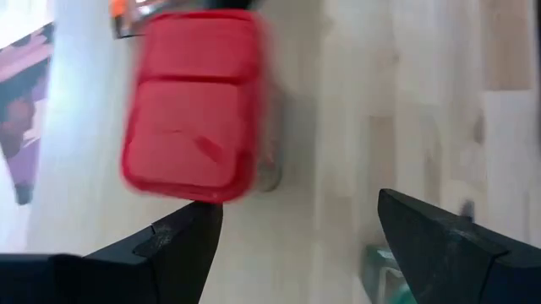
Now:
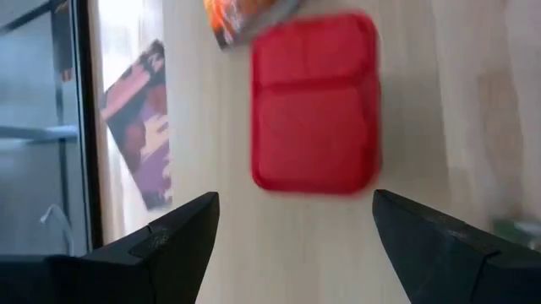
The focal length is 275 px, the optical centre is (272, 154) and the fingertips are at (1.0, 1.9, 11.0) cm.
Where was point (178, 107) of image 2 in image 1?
[60, 94]
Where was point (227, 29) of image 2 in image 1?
[126, 16]
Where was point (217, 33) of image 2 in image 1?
[116, 19]
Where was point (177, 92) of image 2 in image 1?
[62, 76]
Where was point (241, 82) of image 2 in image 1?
[131, 74]
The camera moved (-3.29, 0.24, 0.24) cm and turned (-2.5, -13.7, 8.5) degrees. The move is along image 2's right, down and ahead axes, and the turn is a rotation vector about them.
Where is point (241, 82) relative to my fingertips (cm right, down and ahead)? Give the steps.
In image 1: (131, 74)
Lens distortion: small
Corrected for the turn = (131, 74) rotated by (2.5, 13.7, -8.5) degrees = (195, 84)
Shift in x = 195 - 241 = -46 px
Pixels from centre = 195 - 272 = -77 px
Depth = (focal length * move right - pixels from centre * move ahead) / shift = (275 * (-3.29) - (-77) * 0.24) / (-46) = (-904.75 - (-18.48)) / (-46) = -886.27 / (-46) = 19.3 cm
Right of the camera = (x - centre x) * depth / focal length = (241 - 272) * 19.3 / 275 = -2.2 cm
Down from the camera = (y - centre y) * depth / focal length = (82 - 154) * 19.3 / 275 = -5.1 cm
Offset = (right, down, depth) - fingertips = (-2.2, -5.1, 19.3) - (1.0, 1.9, 11.0) = (-3.2, -7.0, 8.3) cm
Between the fingers? no
